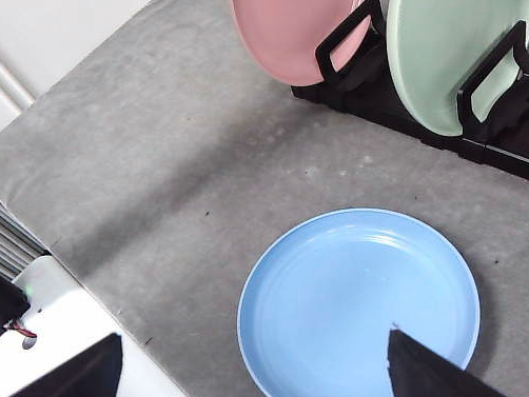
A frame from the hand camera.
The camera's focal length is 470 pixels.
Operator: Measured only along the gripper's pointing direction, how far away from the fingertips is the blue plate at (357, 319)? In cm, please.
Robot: 25.1 cm along the approach axis.
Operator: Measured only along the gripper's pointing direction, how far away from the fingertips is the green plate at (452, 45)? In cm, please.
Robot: 36.9 cm along the approach axis.
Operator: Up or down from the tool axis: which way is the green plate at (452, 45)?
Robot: You'd move up.
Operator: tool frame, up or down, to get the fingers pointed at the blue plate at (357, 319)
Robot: Go down.
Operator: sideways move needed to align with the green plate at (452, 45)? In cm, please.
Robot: Probably 18.2 cm right.
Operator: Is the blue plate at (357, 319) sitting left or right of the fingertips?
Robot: Confirmed: right.
